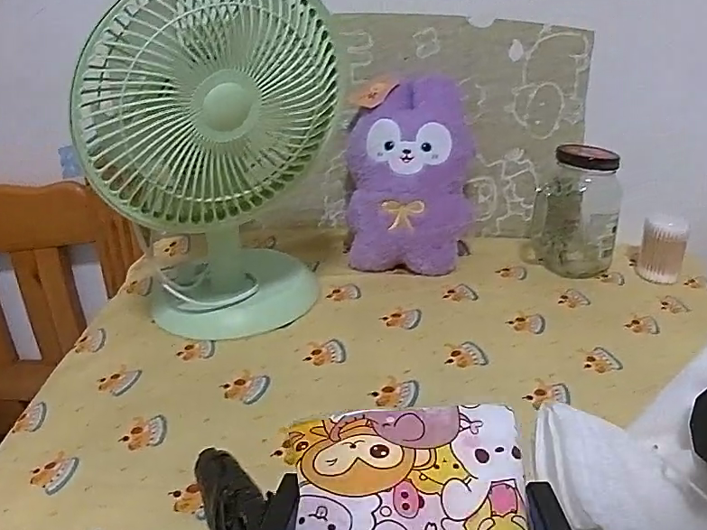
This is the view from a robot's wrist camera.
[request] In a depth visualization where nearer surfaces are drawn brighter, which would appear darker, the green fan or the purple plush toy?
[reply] the purple plush toy
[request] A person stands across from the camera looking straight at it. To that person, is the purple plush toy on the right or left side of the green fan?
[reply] left
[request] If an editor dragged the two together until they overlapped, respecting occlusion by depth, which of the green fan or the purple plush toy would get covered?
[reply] the purple plush toy
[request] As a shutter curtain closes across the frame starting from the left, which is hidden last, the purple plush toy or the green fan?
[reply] the purple plush toy
